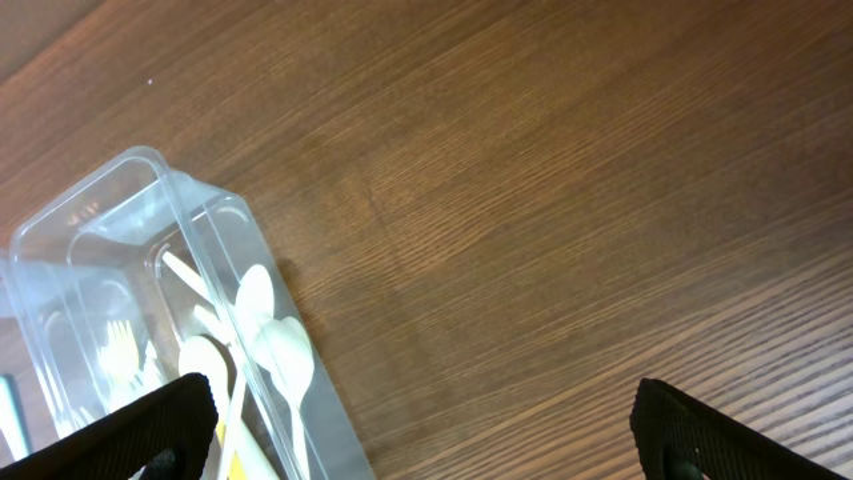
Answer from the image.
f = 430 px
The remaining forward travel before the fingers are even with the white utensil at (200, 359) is 20.4cm.
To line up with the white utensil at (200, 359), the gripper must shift left.
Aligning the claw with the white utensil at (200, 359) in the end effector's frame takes 18.2cm to the left and 16.3cm down.
